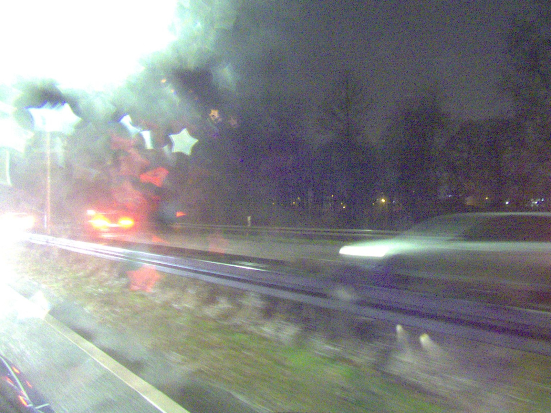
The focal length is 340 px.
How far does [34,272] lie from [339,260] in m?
8.15

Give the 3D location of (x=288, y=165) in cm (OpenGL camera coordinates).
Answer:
(162, 492, -4214)

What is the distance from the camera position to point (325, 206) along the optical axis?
82.8 feet

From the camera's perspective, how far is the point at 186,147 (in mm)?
50206

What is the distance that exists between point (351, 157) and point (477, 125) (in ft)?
55.8

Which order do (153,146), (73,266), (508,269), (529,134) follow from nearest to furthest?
(508,269) → (73,266) → (529,134) → (153,146)

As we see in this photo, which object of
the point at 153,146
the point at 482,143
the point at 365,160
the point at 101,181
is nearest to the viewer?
the point at 482,143

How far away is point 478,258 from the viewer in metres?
5.17

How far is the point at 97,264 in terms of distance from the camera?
8467mm

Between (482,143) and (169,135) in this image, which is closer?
(482,143)

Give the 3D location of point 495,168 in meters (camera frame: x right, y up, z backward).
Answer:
(17.38, 2.89, -26.54)

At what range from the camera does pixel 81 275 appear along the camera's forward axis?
8.20 meters

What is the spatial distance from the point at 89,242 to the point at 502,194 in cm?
3765

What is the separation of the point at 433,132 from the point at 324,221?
13.3m

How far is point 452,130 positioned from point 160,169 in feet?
176

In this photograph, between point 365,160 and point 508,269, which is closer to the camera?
point 508,269

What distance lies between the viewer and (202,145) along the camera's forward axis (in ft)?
188

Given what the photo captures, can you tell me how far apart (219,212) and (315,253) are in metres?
15.3

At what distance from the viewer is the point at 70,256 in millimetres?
9519

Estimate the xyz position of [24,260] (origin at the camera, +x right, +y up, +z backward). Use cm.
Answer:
(-752, -157, -1060)

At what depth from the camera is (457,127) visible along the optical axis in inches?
1011

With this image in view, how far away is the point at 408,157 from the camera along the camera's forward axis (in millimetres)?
27705

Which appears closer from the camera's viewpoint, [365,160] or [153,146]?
[365,160]
